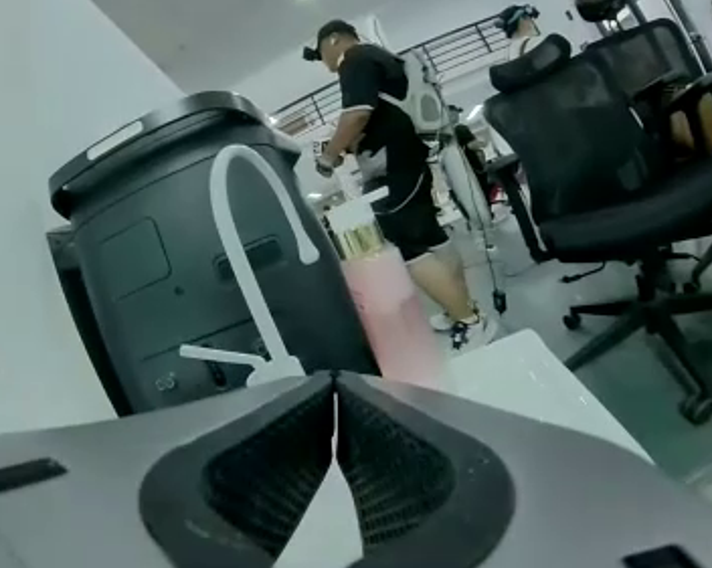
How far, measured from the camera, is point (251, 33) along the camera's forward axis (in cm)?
453.4

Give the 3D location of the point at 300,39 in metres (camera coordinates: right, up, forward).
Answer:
(-1.132, 5.076, 5.009)

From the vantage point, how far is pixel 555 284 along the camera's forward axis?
1.517 meters

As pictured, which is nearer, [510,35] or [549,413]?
[549,413]

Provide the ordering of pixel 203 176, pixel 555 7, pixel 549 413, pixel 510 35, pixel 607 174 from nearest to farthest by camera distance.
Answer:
pixel 549 413 → pixel 203 176 → pixel 607 174 → pixel 510 35 → pixel 555 7

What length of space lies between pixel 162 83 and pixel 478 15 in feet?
20.154

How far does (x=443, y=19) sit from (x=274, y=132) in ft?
21.985

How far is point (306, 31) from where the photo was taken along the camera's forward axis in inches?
191.71

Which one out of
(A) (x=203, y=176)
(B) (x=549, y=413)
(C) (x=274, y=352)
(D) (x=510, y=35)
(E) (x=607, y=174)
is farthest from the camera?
(D) (x=510, y=35)

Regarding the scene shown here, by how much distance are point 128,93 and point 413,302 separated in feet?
9.329

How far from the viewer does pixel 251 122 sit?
539 millimetres

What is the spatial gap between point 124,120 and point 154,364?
7.213ft

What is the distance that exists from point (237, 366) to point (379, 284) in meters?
0.430

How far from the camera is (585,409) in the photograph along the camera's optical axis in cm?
20.5

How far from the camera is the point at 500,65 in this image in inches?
39.36

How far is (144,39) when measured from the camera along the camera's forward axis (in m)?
3.656

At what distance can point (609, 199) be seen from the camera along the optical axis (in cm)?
86.5

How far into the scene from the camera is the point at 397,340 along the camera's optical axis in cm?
25.5

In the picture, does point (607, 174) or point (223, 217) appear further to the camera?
point (607, 174)

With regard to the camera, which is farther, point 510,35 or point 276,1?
point 276,1

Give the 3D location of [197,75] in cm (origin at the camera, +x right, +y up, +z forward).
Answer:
(-342.8, 436.2, 503.2)

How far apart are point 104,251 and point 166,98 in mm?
2836

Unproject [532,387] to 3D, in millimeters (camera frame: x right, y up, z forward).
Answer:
(159, -98, 260)
